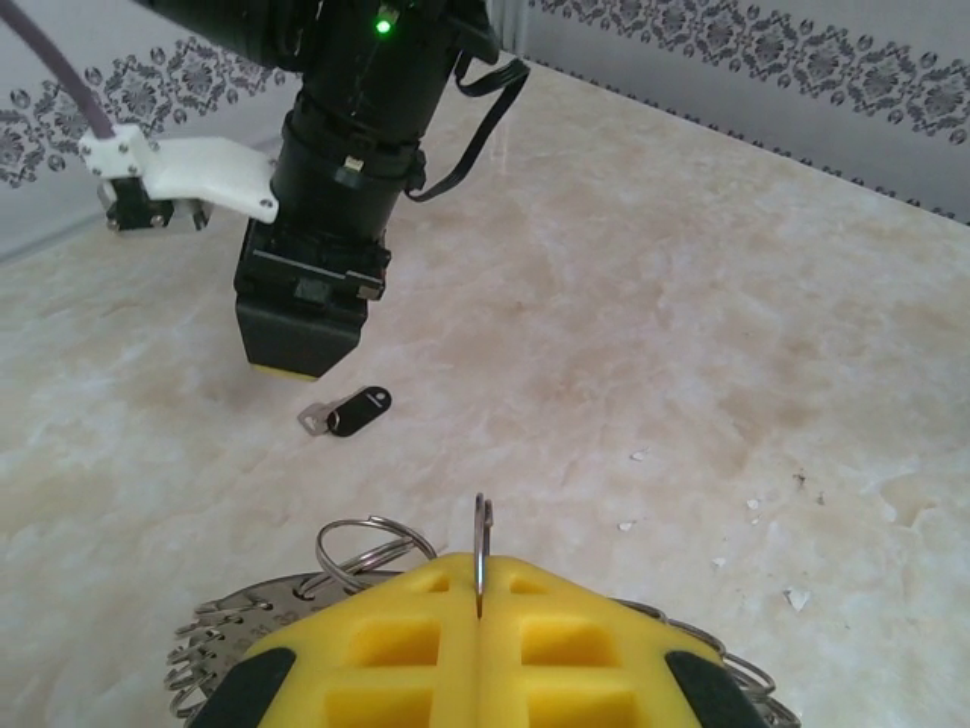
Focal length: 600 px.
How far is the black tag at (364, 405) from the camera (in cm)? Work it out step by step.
Physical size: about 4.8 cm
Edge pixels: (329, 431), (386, 391)
Size in pixels = sqrt((386 - 329)^2 + (431 - 391)^2) = 70 px
Depth = focal length * physical size / size in pixels = 600 * 4.8 / 70 = 41.1 cm
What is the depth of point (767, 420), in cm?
40.3
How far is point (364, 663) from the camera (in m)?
0.072
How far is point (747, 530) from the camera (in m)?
0.350
